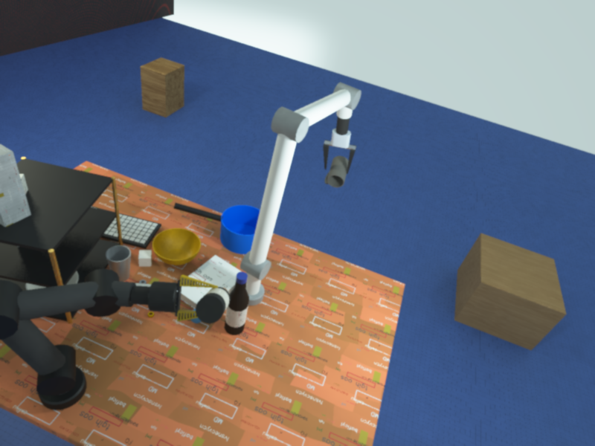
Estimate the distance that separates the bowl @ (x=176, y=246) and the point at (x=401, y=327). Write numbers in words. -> Five feet
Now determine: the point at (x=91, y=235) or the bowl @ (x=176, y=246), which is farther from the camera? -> The bowl @ (x=176, y=246)
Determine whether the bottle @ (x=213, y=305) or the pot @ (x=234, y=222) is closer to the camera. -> The bottle
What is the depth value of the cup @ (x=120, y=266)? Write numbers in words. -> Four feet
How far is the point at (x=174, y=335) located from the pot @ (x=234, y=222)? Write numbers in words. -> Two feet
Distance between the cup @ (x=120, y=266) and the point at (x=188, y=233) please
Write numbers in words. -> One foot
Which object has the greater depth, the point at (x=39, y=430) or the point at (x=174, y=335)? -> The point at (x=39, y=430)
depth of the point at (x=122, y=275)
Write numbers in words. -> Four feet
